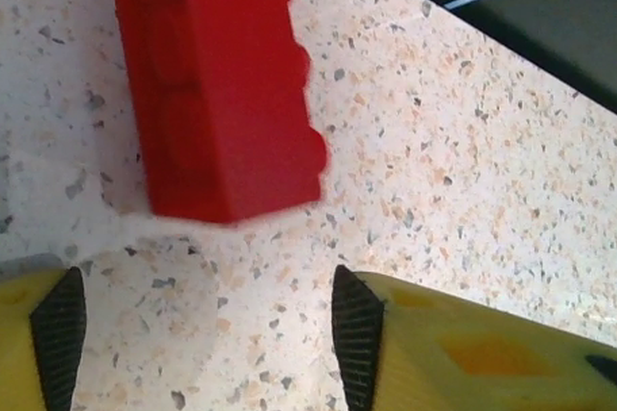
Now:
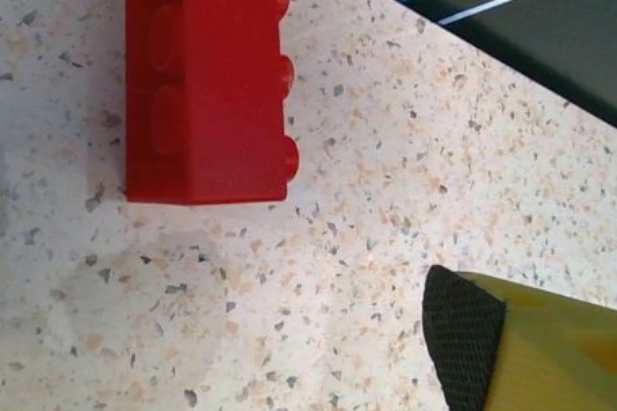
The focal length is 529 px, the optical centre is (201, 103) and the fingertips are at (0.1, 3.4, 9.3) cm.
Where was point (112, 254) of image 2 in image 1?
[95, 246]
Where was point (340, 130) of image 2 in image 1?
[340, 117]
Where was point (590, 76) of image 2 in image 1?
[598, 64]
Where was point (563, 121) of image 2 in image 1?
[572, 111]
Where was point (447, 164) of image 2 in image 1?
[452, 154]
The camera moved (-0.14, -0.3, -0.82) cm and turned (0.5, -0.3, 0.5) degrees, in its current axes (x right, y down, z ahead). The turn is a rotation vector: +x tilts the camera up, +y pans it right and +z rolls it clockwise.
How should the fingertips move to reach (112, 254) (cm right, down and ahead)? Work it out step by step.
Same point in image 1: (95, 246)
Lens distortion: small, but the point shifts too little to triangulate reliably
Depth ≈ 10.9 cm
Right of the camera = (x − centre x) × depth / focal length = (112 − 201) × 10.9 / 529 = -1.8 cm
Down from the camera = (y − centre y) × depth / focal length = (254 − 103) × 10.9 / 529 = 3.1 cm
From the fingertips = (right, down, depth) − fingertips = (-1.8, 3.1, 10.9) − (0.1, 3.4, 9.3) = (-1.9, -0.3, 1.6) cm
Between the fingers? no
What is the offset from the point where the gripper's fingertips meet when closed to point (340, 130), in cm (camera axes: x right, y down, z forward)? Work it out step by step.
Same point in image 1: (340, 117)
Lens distortion: small
Corrected for the turn = (340, 117) rotated by (-0.5, 0.3, -0.5) degrees = (343, 120)
Parallax in y = 120 − 130 = -10 px
Pixels from centre = 120 − 103 = 17 px
Depth = (focal length × move down − pixels from centre × move ahead) / parallax = (529 × (-0.3) − 17 × (-0.82)) / (-10) = (-158.7 − (-13.94)) / (-10) = -144.76 / (-10) = 14.5 cm
Right of the camera = (x − centre x) × depth / focal length = (340 − 201) × 14.5 / 529 = 3.8 cm
Down from the camera = (y − centre y) × depth / focal length = (130 − 103) × 14.5 / 529 = 0.7 cm
From the fingertips = (right, down, depth) − fingertips = (3.8, 0.7, 14.5) − (0.1, 3.4, 9.3) = (3.7, -2.7, 5.2) cm
Between the fingers? no
